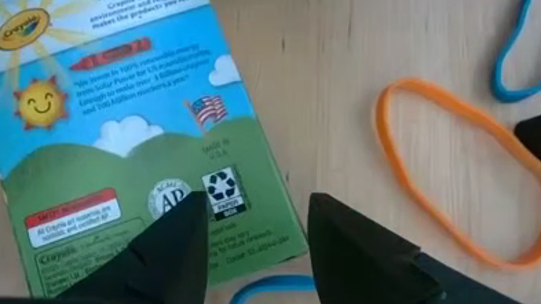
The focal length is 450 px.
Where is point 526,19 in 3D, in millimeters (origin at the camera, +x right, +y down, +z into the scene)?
(93, -49, 173)

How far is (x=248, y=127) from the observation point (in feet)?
0.400

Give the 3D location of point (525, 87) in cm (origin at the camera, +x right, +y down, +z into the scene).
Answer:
(8.9, -2.3, 16.9)

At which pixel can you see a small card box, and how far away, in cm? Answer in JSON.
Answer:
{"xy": [119, 123], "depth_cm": 11.7}

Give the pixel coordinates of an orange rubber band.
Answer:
(471, 169)

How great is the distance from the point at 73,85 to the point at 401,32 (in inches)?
4.53

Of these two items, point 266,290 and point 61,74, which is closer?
point 61,74

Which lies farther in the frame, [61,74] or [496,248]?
[496,248]

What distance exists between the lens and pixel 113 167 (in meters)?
0.115

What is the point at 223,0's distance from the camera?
0.159m

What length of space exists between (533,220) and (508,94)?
0.043 m

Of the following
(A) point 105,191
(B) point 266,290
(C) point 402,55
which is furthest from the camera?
(C) point 402,55

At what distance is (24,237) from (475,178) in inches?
5.61

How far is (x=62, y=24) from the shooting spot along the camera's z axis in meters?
0.119

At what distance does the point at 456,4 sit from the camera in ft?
0.561

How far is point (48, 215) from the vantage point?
0.362 feet

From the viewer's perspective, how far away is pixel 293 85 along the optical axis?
157 millimetres

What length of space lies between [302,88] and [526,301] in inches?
3.92

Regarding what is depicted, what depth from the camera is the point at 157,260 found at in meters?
0.068
